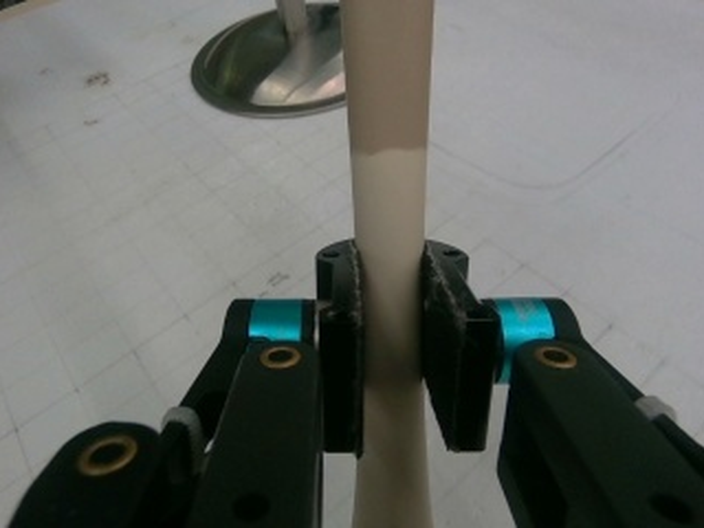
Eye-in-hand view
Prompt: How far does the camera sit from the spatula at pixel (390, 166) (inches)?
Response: 3.2 in from the camera.

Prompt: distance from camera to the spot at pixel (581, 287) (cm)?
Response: The camera is 18.9 cm from the spot at pixel (581, 287).

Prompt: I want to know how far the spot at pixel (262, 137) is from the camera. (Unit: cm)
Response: 27.0 cm.

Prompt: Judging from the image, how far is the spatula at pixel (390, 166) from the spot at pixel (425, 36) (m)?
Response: That's roughly 0.021 m.

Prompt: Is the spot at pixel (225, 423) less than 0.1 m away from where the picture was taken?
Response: yes

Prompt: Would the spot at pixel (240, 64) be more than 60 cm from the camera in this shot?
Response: no

